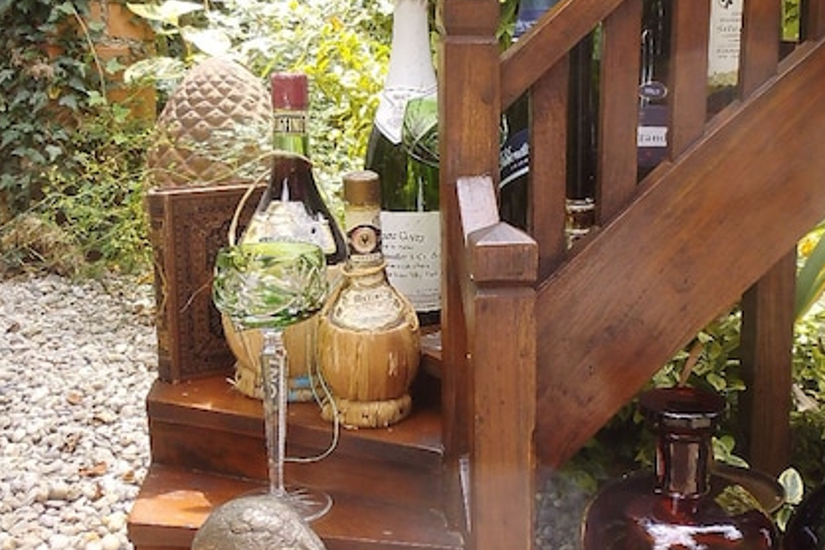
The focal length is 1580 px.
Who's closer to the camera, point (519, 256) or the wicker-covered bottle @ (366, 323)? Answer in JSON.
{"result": "point (519, 256)"}
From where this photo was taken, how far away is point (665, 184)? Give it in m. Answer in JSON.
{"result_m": 1.28}
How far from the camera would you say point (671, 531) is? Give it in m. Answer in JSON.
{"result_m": 1.28}
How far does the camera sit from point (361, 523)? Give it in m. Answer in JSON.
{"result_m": 1.38}
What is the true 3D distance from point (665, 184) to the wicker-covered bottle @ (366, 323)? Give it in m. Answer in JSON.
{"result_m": 0.31}
